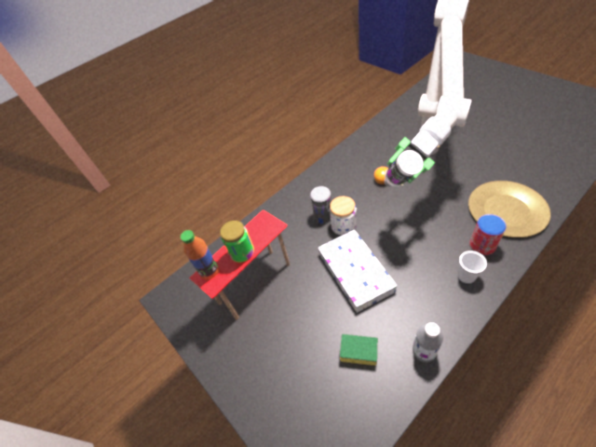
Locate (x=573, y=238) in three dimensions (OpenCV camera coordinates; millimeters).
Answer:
(1470, 82, 1946)

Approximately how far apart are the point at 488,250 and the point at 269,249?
2.186 feet

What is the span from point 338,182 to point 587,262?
144.8cm

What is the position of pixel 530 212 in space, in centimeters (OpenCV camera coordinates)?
(74.4, -3.4, 116.6)

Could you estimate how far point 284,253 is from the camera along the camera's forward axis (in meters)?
1.117

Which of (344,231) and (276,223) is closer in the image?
(276,223)

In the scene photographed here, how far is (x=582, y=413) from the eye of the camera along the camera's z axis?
1464 millimetres

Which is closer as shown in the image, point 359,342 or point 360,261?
point 359,342

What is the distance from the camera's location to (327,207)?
119.8 centimetres

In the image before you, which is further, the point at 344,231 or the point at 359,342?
the point at 344,231

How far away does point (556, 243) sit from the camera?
194.3 cm

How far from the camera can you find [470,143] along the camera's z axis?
1.402 metres

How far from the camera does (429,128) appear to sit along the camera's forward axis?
100.2 centimetres

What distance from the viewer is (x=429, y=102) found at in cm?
124.5

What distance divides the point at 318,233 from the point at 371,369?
0.468 m

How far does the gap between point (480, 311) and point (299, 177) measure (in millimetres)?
773

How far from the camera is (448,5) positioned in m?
1.060
